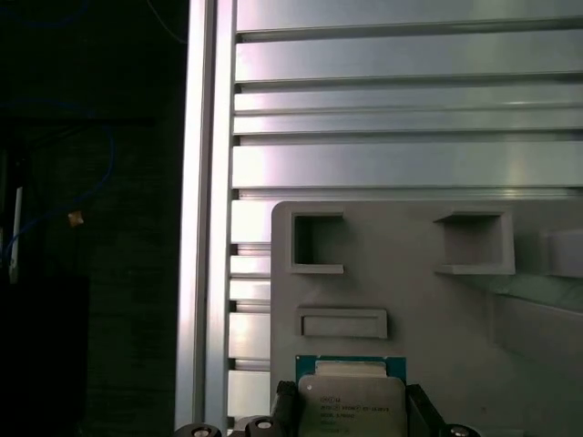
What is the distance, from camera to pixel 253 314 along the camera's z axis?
248 millimetres

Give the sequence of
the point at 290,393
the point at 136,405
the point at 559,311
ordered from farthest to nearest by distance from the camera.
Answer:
1. the point at 136,405
2. the point at 559,311
3. the point at 290,393

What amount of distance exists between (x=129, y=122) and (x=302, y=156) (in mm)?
1082

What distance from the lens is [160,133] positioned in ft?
3.740

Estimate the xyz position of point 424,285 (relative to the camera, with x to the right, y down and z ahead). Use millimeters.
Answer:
(86, 41, 234)

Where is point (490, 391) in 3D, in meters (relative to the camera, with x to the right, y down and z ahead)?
(0.125, 0.106, 0.225)

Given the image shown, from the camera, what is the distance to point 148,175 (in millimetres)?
1129

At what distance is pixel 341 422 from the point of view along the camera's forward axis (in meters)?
0.117

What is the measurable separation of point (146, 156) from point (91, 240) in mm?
317

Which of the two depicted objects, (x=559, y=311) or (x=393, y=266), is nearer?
(x=559, y=311)

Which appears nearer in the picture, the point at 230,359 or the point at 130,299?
the point at 230,359

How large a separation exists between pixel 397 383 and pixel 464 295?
13.4 centimetres

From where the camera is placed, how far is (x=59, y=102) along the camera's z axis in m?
1.189

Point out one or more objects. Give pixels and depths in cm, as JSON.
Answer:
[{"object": "grey tray", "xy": [410, 292], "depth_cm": 23.4}]

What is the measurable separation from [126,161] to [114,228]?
217mm

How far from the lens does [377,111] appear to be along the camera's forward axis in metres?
0.253

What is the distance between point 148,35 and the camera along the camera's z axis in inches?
46.85

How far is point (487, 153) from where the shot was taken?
243 millimetres
